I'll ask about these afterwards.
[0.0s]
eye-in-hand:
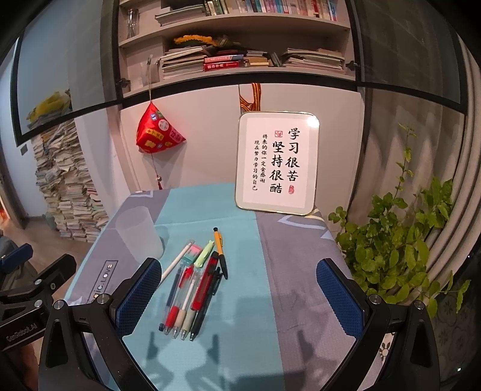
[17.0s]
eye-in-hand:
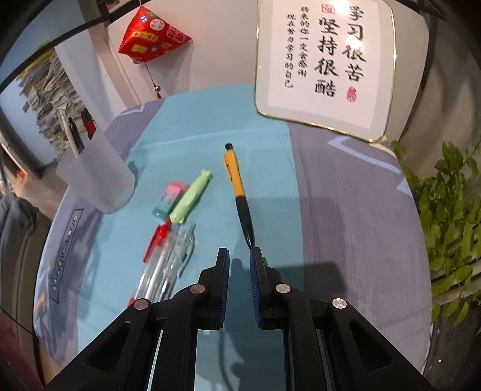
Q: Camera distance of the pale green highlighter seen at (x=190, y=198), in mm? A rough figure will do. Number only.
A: 183
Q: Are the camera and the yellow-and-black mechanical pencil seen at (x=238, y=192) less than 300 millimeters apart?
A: Yes
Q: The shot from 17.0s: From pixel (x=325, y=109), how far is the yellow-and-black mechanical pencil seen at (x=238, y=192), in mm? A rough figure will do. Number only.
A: 164
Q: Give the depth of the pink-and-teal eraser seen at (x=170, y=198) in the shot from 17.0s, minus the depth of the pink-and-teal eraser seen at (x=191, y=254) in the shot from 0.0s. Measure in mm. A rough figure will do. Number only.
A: -147
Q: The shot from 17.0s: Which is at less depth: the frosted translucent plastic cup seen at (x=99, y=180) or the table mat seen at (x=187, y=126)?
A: frosted translucent plastic cup
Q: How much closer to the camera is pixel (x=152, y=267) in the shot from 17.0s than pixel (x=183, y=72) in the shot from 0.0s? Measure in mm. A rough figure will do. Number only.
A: 433
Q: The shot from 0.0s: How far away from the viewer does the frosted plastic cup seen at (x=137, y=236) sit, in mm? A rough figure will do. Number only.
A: 292
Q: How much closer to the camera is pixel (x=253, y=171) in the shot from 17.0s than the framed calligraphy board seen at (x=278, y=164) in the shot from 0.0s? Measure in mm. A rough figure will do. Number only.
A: 215
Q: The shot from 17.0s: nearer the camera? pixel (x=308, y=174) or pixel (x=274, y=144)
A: pixel (x=308, y=174)
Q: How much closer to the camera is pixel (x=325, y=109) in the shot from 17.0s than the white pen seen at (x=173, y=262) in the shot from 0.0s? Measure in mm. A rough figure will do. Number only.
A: 125
